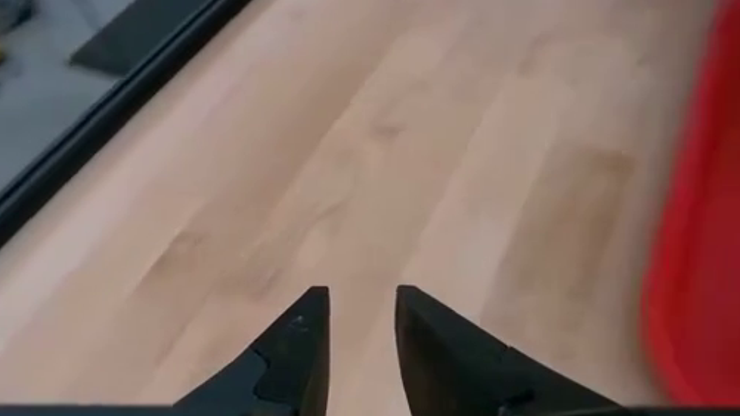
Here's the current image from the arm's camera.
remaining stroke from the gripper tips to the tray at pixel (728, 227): 14.4 cm
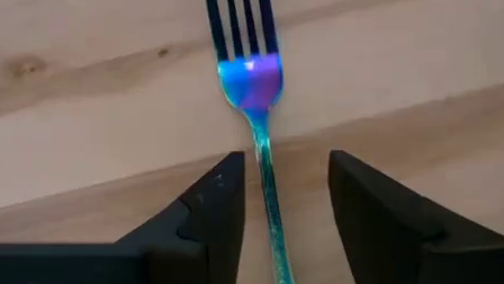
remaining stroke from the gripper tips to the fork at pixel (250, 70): 4.4 cm
